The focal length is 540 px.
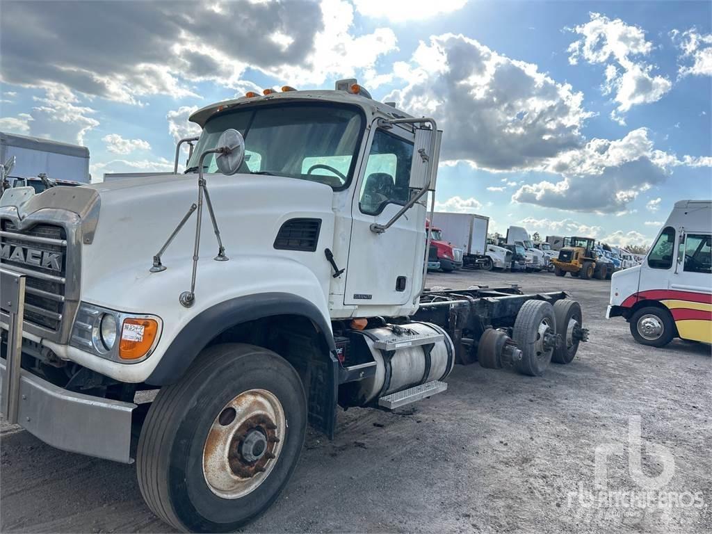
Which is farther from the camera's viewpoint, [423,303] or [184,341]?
[423,303]

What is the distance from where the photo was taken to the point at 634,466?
4.59 meters

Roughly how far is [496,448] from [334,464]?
1.54 metres

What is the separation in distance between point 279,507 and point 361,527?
0.55m

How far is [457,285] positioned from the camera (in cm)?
1967

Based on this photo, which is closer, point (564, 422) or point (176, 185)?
point (176, 185)

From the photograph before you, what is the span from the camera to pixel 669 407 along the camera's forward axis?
651 centimetres

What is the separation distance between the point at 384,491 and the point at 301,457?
0.79 m

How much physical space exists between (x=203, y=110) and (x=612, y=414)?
17.8 ft

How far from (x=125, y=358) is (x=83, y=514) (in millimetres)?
1230

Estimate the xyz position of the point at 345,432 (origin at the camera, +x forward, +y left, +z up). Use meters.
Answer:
(4.88, 0.10, -1.51)

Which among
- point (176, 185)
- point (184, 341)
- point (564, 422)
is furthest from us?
point (564, 422)

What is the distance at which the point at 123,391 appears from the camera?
321 cm

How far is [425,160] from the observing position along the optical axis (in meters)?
4.19

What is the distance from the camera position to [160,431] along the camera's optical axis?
9.29ft

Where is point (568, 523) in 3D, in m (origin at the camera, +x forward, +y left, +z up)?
(3.59, -1.42, -1.71)

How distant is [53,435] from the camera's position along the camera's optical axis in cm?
285

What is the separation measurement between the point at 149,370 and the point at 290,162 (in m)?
2.10

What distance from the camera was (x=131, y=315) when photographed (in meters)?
2.75

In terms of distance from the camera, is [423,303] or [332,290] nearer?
[332,290]

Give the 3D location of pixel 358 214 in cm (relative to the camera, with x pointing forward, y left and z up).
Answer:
(427, -2, 42)

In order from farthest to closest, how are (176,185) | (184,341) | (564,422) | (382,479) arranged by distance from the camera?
(564,422)
(382,479)
(176,185)
(184,341)

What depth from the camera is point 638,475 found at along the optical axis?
4.42 meters
